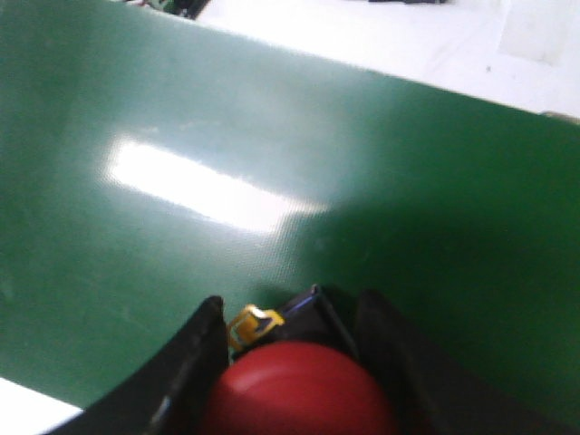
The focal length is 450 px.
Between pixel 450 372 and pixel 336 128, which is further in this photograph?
pixel 336 128

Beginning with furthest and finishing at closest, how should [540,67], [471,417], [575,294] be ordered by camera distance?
1. [540,67]
2. [575,294]
3. [471,417]

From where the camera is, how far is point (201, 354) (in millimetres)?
86

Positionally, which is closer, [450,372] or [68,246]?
[450,372]

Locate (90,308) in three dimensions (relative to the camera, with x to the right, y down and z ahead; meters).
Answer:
(-0.072, 0.037, 0.164)

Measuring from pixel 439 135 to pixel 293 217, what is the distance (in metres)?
0.058

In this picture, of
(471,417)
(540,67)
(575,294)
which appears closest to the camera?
(471,417)

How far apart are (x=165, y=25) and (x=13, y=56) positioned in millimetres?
61

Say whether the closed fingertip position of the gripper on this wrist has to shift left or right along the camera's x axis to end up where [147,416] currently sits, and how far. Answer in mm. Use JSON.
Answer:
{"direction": "left", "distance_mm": 23}

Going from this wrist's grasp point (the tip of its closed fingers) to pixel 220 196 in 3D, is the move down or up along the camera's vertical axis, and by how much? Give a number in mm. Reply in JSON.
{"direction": "up", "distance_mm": 36}

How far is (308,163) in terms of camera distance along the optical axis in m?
0.158

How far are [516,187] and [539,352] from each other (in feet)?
0.180

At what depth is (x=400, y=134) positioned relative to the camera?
0.156 meters

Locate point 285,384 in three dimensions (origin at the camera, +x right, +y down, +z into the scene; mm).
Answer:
(0, 33, 83)

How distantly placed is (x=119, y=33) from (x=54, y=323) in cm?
10.9

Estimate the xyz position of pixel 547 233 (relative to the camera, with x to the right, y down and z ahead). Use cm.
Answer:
(8.6, 0.9, 14.9)

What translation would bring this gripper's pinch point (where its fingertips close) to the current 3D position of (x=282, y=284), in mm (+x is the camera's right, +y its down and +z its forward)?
(-5, -5, 41)

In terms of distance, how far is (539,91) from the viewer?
22.0 centimetres

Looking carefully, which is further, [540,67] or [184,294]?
[540,67]

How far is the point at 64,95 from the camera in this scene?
169mm

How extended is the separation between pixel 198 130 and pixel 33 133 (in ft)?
0.209

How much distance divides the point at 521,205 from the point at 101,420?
139mm

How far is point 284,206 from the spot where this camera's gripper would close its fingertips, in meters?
0.053

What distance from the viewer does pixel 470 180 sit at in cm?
15.2

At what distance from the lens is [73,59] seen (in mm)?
169

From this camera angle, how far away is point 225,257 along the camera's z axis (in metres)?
0.160

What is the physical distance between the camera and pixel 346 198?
157 millimetres
